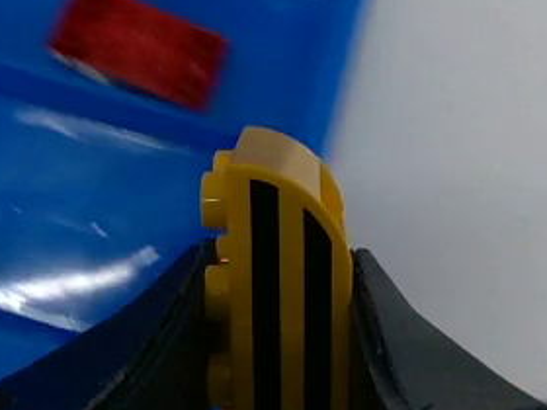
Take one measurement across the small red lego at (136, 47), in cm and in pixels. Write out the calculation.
Real size ~ 6.2 cm
Opposite edges: (63, 16), (216, 81)
Size in the image = sqrt((216 - 63)**2 + (81 - 16)**2) = 166 px
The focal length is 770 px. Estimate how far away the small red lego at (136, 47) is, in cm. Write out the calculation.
Depth = focal length * real size / size in the image = 770 * 6.2 / 166 = 28.8 cm
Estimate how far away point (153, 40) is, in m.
0.290
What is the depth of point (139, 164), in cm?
30.3
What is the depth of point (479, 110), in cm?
34.3
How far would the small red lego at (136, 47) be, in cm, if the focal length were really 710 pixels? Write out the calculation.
Depth = focal length * real size / size in the image = 710 * 6.2 / 166 = 26.5 cm
